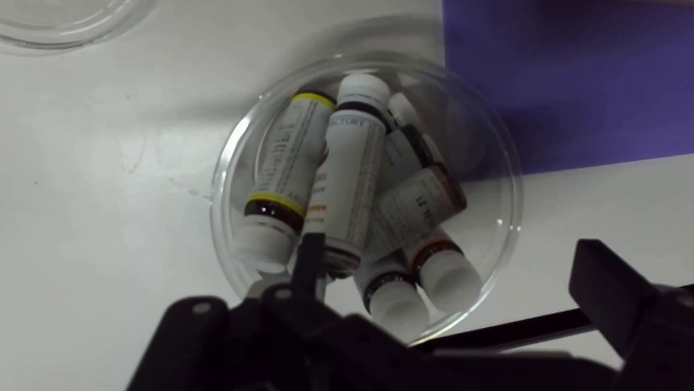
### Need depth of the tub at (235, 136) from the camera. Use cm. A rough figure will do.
approximately 23 cm

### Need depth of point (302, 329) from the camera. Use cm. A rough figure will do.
approximately 10 cm

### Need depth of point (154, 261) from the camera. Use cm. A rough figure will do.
approximately 25 cm

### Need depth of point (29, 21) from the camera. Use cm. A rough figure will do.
approximately 21 cm

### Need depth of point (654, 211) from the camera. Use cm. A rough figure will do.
approximately 27 cm

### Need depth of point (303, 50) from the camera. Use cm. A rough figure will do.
approximately 22 cm

